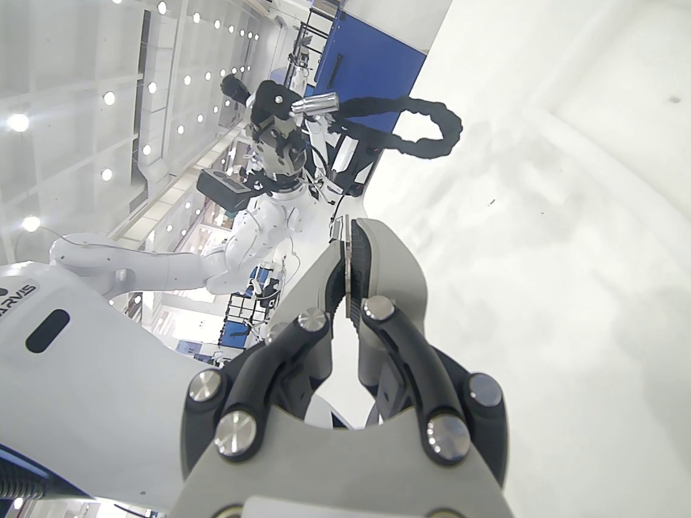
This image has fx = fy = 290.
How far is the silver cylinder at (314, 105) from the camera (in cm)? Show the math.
Physical size: about 5.6 cm
Edge pixels: (291, 110), (339, 101)
Size in the image = sqrt((339 - 291)^2 + (110 - 101)^2) = 49 px
Distance = focal length * physical size / size in the image = 290 * 5.6 / 49 = 33.1 cm
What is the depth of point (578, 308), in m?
0.235
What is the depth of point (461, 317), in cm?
34.6
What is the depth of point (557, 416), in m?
0.219
